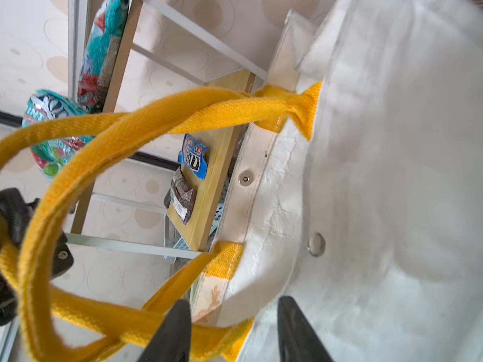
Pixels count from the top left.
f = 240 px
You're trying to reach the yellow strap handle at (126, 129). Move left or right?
left
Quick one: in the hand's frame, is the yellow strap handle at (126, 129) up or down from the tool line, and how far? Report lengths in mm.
up 57
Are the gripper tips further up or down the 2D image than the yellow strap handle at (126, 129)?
down
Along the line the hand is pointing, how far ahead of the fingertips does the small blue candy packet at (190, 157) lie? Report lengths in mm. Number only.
337
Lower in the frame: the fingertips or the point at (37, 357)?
the point at (37, 357)
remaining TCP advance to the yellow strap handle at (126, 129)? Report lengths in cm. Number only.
4.1
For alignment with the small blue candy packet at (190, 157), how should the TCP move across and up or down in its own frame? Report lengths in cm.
left 7.4, down 8.1
